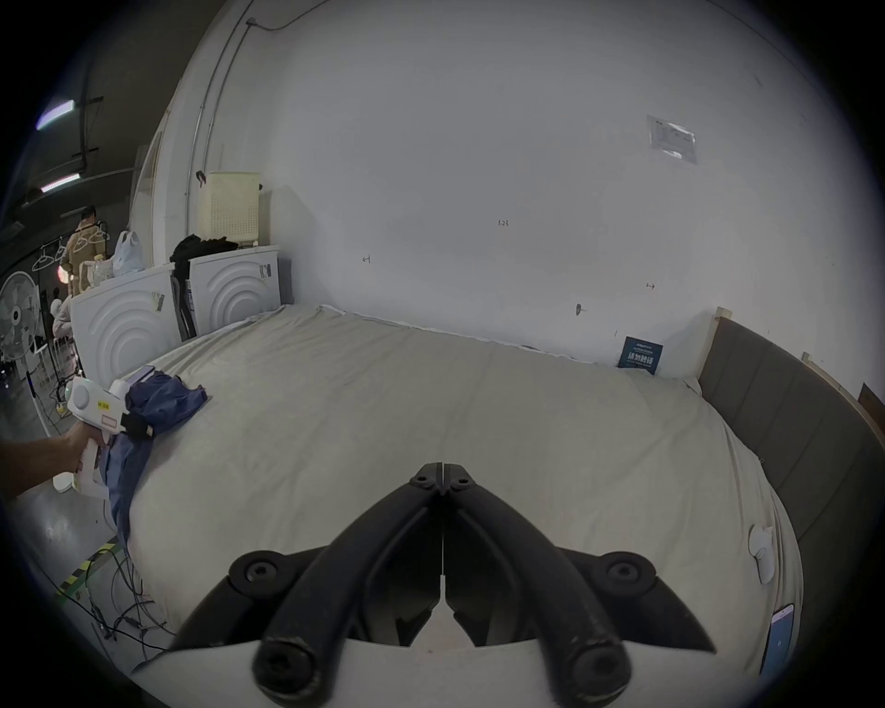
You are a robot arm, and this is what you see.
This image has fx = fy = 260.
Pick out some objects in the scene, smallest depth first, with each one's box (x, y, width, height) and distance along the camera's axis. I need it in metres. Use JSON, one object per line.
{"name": "dark blue book", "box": [617, 336, 45, 39], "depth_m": 0.881}
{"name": "white washing machine", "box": [189, 246, 91, 90], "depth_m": 1.007}

